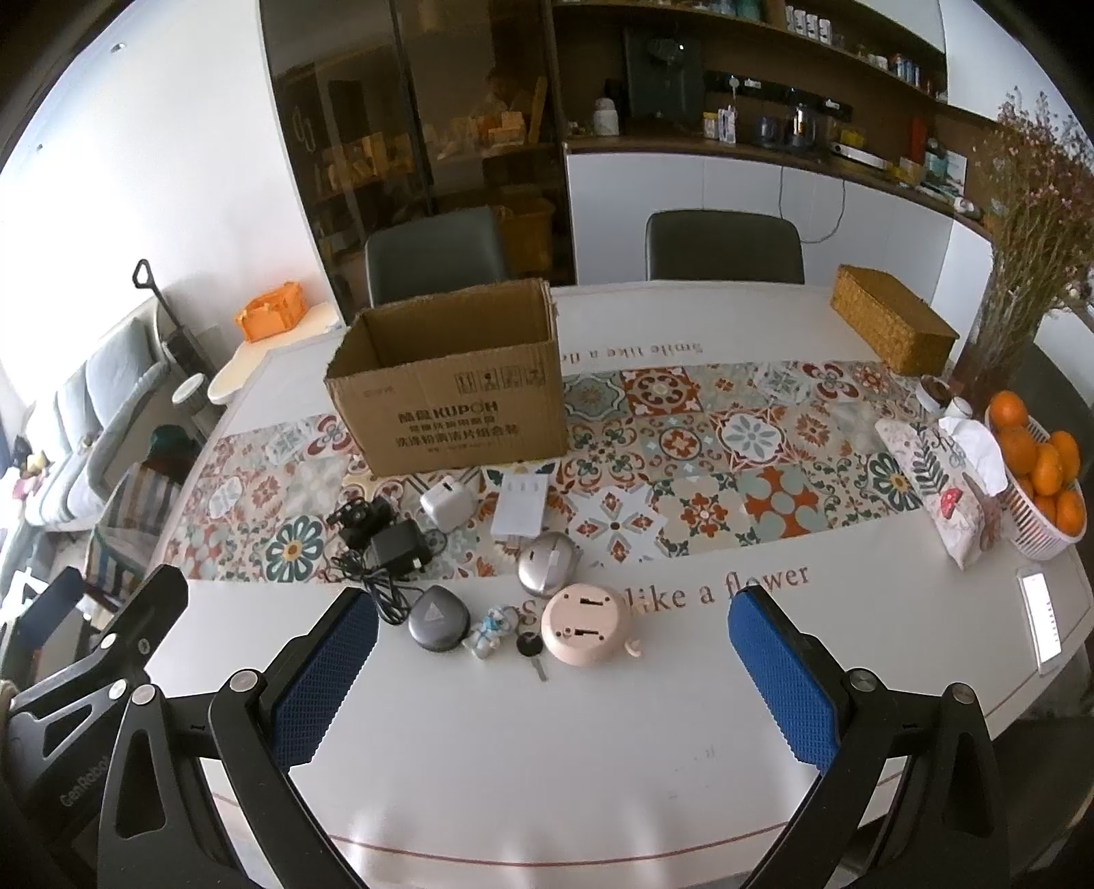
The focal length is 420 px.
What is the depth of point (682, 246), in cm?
73.6
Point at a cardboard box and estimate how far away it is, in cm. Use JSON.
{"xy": [446, 381], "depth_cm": 37.6}
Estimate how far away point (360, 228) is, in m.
1.146
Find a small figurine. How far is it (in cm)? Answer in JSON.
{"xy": [484, 640], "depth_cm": 32.6}
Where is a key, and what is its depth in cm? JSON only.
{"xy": [530, 643], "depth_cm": 33.3}
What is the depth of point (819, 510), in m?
0.390
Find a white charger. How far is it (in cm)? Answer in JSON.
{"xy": [450, 505], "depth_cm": 39.8}
